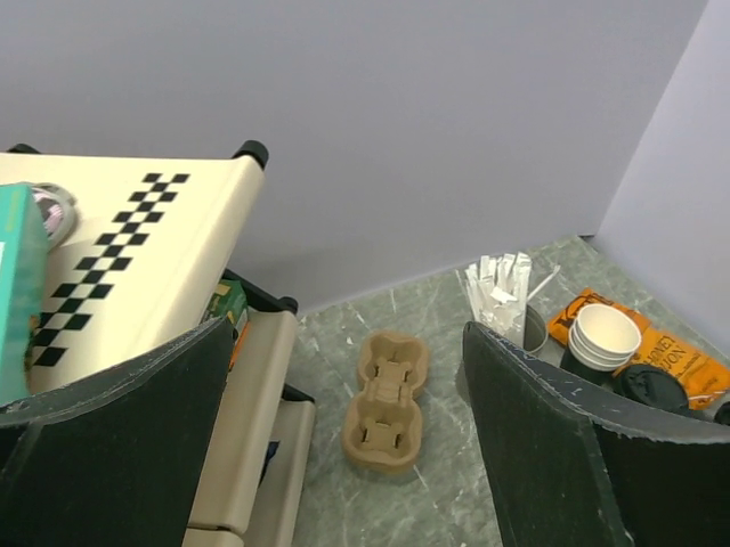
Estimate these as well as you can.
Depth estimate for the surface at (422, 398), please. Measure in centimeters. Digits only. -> 71.1
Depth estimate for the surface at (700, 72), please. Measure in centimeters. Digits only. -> 74.3
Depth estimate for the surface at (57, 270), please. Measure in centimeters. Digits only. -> 28.6
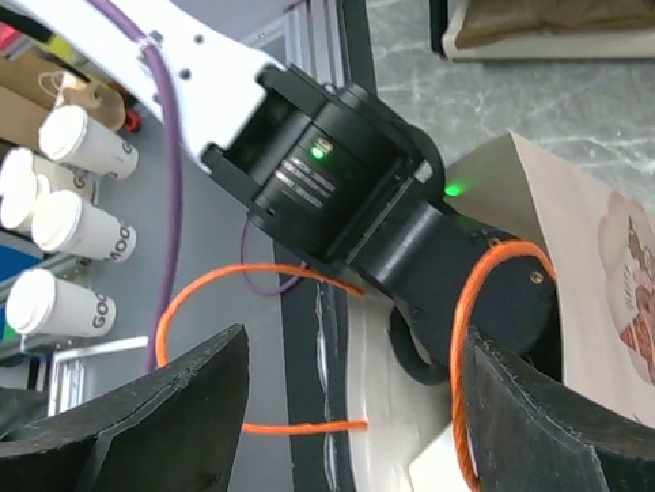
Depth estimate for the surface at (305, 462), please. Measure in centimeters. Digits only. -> 56.5
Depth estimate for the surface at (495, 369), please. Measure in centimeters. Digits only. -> 10.5
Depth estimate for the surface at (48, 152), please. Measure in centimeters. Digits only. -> 86.9
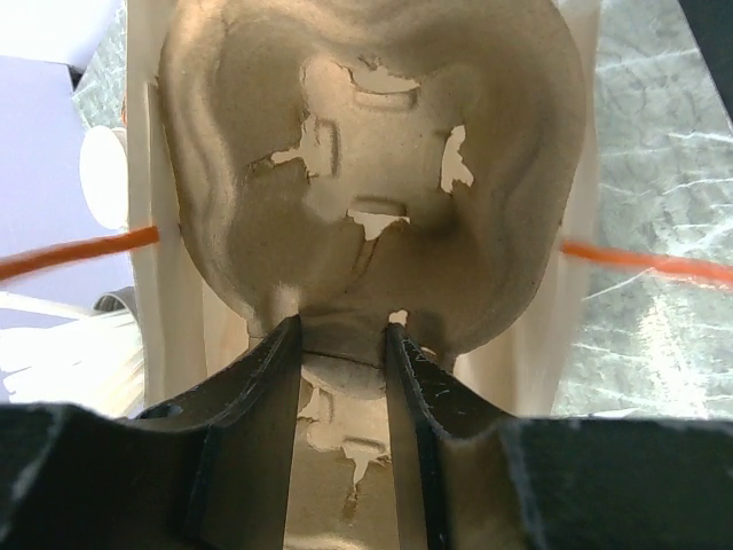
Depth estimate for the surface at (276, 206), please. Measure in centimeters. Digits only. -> 14.4
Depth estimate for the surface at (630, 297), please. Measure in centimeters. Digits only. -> 28.2
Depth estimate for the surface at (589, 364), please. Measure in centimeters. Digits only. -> 30.6
